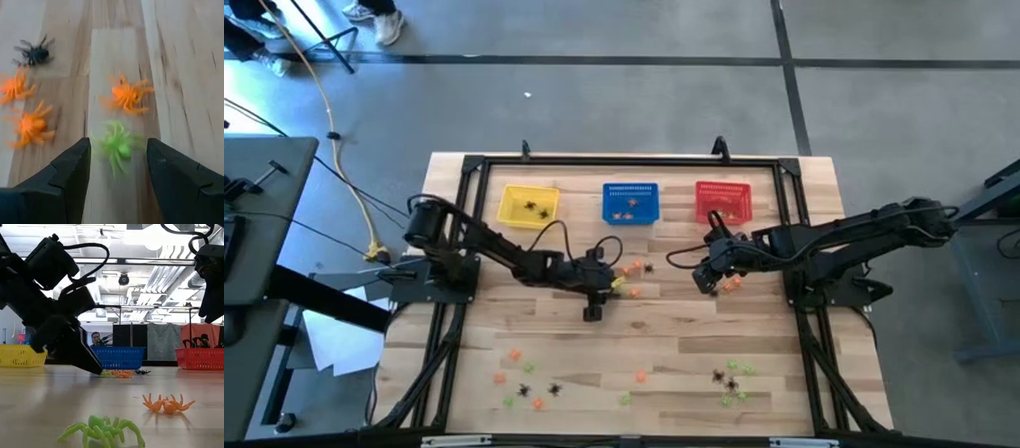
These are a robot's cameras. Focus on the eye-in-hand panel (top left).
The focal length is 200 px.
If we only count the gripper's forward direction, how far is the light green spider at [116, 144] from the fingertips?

0.009 meters

